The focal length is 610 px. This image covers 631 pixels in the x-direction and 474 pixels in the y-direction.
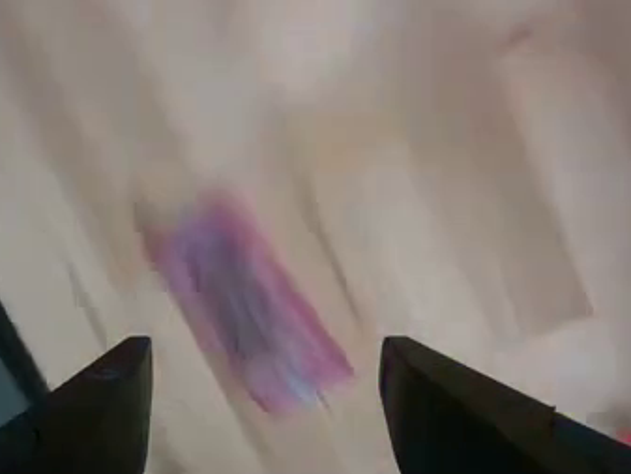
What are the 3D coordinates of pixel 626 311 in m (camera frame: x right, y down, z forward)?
(0.132, 0.033, 0.281)

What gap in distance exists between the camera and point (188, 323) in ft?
1.023

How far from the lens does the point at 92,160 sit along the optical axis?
0.971ft

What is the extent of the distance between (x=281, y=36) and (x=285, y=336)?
14.1 cm

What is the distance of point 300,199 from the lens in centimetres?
28.7

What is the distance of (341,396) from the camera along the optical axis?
0.310 meters

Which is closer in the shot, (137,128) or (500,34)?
(500,34)

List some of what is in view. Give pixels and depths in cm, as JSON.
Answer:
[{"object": "pink packet", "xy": [246, 308], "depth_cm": 30.5}]

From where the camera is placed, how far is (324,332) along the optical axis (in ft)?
0.993

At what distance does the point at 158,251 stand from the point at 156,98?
0.076 metres

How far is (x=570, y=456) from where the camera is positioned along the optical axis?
0.227ft

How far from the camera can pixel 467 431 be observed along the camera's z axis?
0.264 feet

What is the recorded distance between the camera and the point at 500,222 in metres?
0.279

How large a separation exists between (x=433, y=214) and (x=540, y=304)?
2.44 inches

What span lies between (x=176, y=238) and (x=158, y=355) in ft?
0.222

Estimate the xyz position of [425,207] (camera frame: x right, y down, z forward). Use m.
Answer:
(0.047, -0.013, 0.281)

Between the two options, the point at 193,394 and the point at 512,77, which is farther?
the point at 193,394
